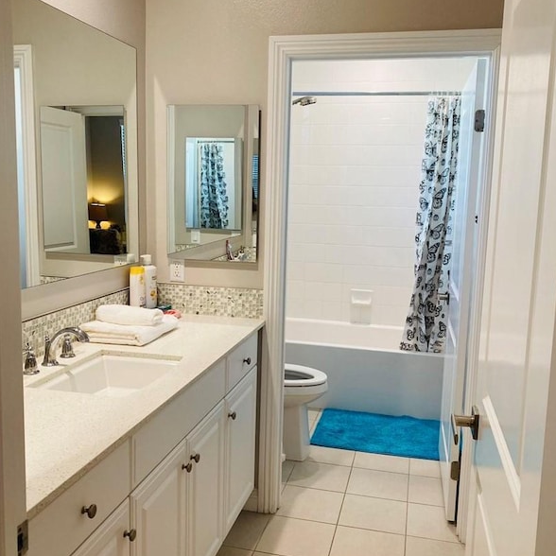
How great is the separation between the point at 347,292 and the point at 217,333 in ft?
7.70

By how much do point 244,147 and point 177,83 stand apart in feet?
1.39

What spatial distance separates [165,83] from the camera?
2750mm

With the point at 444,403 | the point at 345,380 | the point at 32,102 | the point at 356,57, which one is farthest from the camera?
the point at 345,380

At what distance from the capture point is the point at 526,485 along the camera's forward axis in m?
0.88

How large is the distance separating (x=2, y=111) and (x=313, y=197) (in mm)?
3942

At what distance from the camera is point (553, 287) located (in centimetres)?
78

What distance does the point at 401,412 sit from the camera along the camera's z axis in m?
4.10

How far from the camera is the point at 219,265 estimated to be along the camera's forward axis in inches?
111

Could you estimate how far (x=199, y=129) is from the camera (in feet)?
8.98

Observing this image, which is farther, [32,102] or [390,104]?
[390,104]

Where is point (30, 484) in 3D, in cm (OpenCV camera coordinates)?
(-48, 40, 118)

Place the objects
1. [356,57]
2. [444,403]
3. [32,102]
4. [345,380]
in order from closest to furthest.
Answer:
1. [32,102]
2. [356,57]
3. [444,403]
4. [345,380]

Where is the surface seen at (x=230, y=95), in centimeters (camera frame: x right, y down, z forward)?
(-21, -81, 269)

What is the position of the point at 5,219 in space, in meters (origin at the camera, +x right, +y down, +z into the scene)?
(-0.36, -0.08, 0.81)

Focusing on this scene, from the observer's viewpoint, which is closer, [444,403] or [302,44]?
[302,44]

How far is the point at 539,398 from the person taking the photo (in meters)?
0.83

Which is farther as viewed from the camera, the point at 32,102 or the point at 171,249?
the point at 171,249

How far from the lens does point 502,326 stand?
116cm

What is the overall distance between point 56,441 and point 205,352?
833mm

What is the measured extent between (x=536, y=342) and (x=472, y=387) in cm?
183

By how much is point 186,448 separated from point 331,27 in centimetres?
178

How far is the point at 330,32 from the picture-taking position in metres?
2.54
